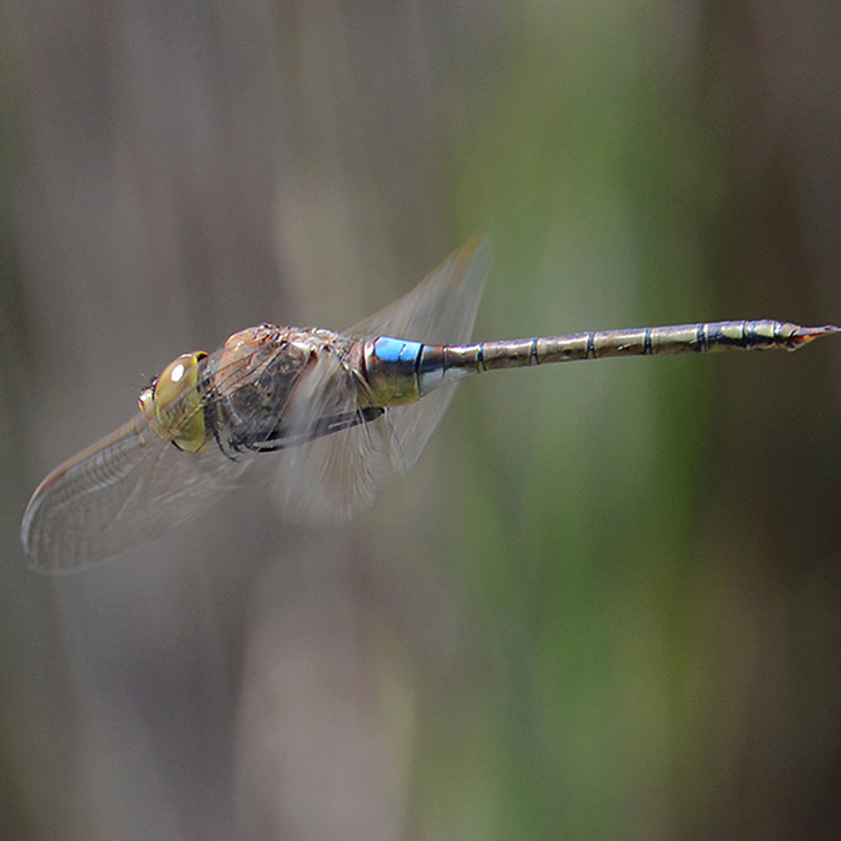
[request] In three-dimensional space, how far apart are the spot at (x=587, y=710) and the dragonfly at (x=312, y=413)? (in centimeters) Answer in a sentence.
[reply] My estimate is 4.6 centimeters.
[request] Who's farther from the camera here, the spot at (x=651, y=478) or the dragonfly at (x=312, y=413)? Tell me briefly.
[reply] The spot at (x=651, y=478), I'd say.
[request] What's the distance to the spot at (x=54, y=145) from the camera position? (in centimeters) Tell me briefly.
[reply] About 12.1 centimeters from the camera.
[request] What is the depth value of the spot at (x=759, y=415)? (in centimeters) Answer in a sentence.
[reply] It's 11.2 centimeters away.
